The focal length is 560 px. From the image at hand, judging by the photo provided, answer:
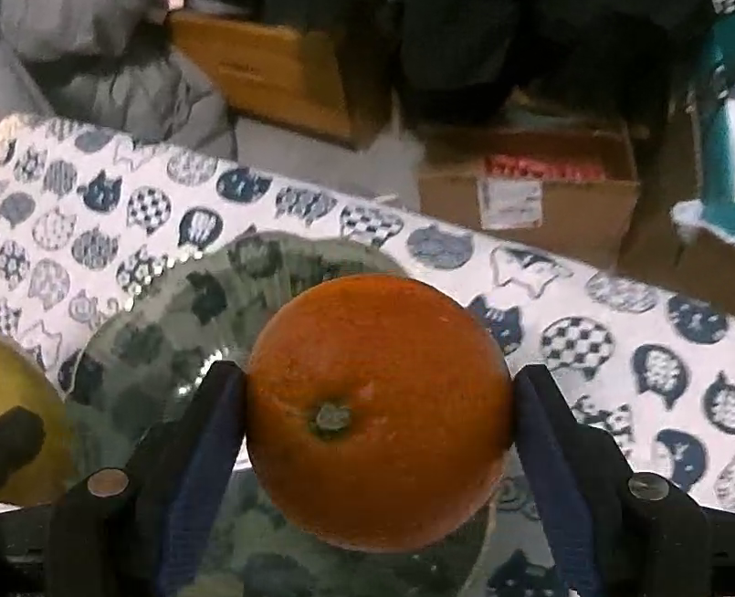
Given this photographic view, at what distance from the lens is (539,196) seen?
24.88 inches

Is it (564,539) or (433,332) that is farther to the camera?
(433,332)

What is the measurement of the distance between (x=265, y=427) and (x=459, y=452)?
0.038 m

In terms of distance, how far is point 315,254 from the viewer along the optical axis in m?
0.343

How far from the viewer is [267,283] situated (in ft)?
1.148

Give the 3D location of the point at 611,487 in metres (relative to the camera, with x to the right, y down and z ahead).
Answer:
(0.035, 0.029, 0.074)

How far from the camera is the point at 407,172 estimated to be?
0.845 metres

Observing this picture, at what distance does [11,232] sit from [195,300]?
19.9 cm

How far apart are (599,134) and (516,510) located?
0.552 m

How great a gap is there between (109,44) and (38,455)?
69.8 cm

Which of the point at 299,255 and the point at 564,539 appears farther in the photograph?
the point at 299,255

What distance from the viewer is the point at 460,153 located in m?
0.734

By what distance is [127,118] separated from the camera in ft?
2.497

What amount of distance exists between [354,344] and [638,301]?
0.794ft

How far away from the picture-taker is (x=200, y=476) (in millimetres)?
86

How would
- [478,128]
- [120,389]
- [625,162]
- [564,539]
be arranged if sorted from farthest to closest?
1. [478,128]
2. [625,162]
3. [120,389]
4. [564,539]

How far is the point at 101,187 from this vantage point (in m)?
0.409

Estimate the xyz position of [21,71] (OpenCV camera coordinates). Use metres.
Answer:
(-0.367, -0.227, 0.476)

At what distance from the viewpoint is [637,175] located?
0.615 metres

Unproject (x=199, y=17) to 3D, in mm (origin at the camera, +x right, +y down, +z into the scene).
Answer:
(-269, -435, 781)

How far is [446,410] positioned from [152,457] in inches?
2.05

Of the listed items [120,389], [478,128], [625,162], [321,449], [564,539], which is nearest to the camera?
[564,539]

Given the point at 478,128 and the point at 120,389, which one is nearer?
the point at 120,389
